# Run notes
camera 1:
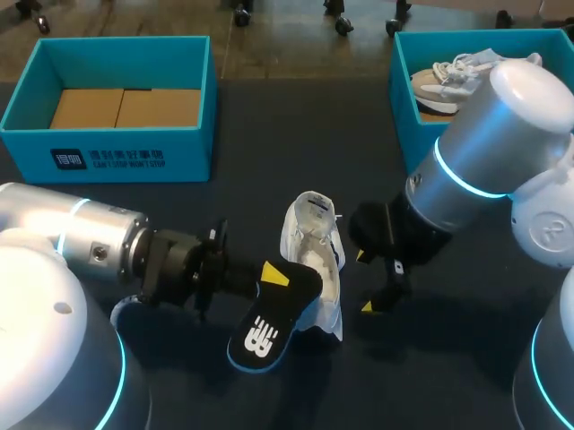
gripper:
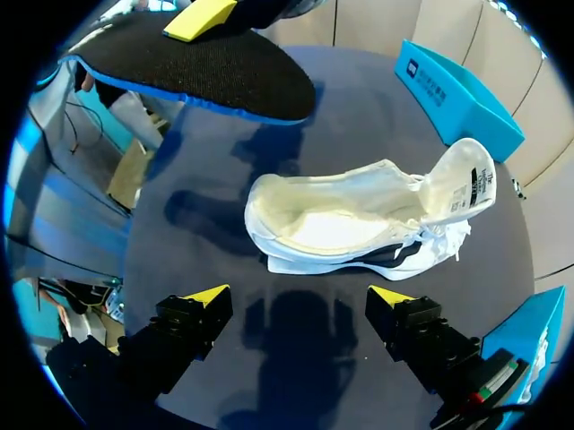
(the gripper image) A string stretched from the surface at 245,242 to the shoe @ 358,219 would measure 14.6 centimetres.
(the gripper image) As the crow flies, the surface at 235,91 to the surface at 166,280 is 27.2 centimetres.
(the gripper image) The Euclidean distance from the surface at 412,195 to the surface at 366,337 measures 17.7 centimetres.
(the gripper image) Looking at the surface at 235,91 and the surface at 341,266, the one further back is the surface at 341,266.
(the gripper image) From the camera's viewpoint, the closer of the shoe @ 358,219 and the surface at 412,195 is the surface at 412,195.
